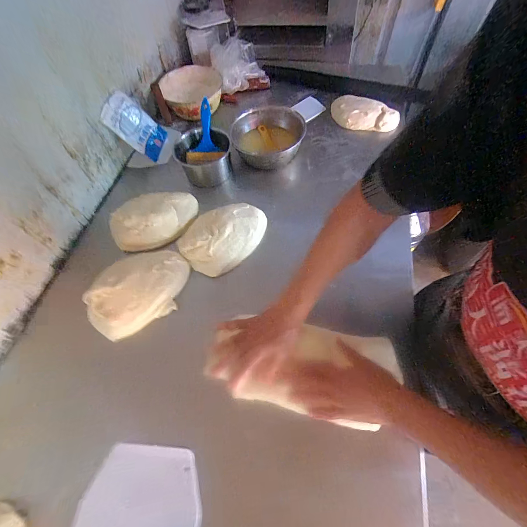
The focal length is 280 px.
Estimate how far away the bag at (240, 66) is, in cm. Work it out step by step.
Edge pixels: (230, 37), (251, 90)
Physical size: about 19.4 cm
Size in the image = sqrt((251 - 230)^2 + (90 - 37)^2) = 57 px
Distance from the camera = focal length * physical size / size in the image = 280 * 19.4 / 57 = 95.3 cm
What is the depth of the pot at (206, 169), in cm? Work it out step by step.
Edge pixels: (199, 127), (199, 188)
Physical size: about 16.5 cm
Size in the image = 188 - 127 = 61 px
Distance from the camera = focal length * physical size / size in the image = 280 * 16.5 / 61 = 75.7 cm
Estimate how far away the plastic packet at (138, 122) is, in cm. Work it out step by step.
Edge pixels: (104, 102), (163, 150)
Physical size: about 21.2 cm
Size in the image = sqrt((163 - 104)^2 + (150 - 102)^2) = 76 px
Distance from the camera = focal length * physical size / size in the image = 280 * 21.2 / 76 = 78.1 cm
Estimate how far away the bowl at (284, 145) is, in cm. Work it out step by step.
Edge pixels: (230, 135), (305, 135)
Physical size: about 21.3 cm
Size in the image = 305 - 230 = 75 px
Distance from the camera = focal length * physical size / size in the image = 280 * 21.3 / 75 = 79.5 cm
